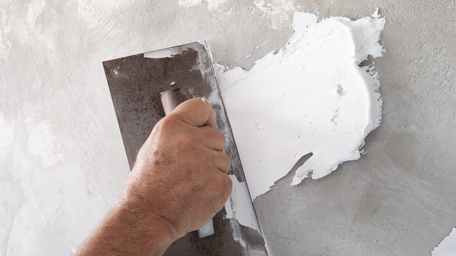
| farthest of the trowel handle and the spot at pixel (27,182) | spot at pixel (27,182) |
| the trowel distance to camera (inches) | 14 |
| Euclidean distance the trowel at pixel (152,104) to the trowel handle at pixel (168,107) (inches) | 1 |
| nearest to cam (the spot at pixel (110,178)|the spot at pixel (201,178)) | spot at pixel (201,178) |
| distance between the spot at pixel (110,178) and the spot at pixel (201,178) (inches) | 8 |
